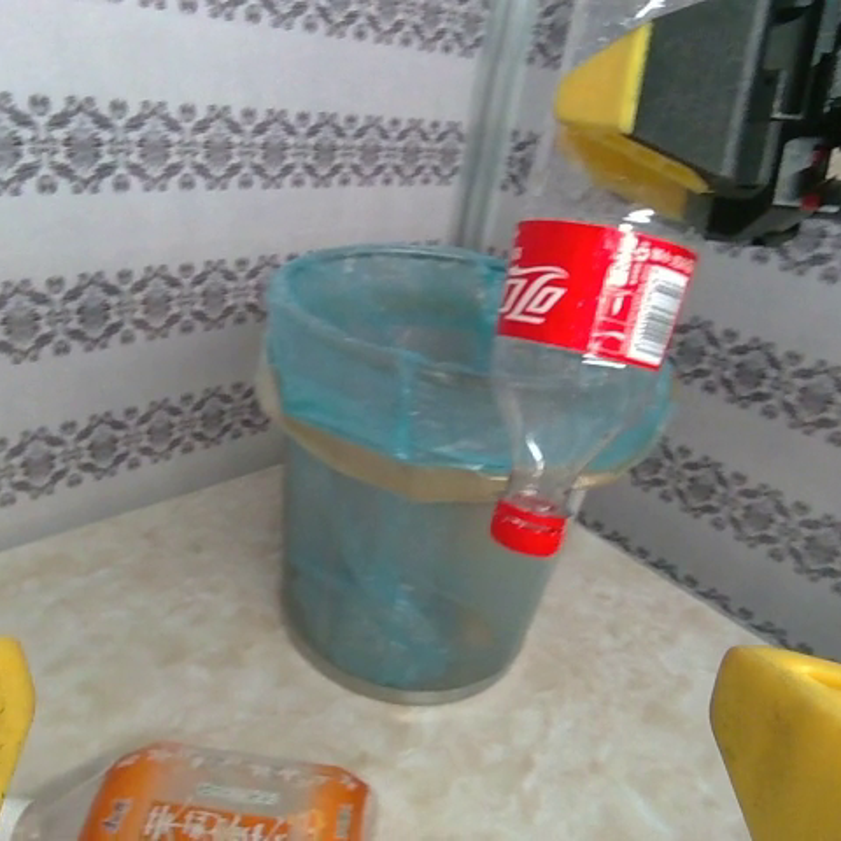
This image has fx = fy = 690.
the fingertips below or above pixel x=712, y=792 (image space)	Above
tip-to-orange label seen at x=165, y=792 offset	Left 10.6 centimetres, down 25.4 centimetres and forward 16.5 centimetres
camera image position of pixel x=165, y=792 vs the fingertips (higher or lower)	Lower
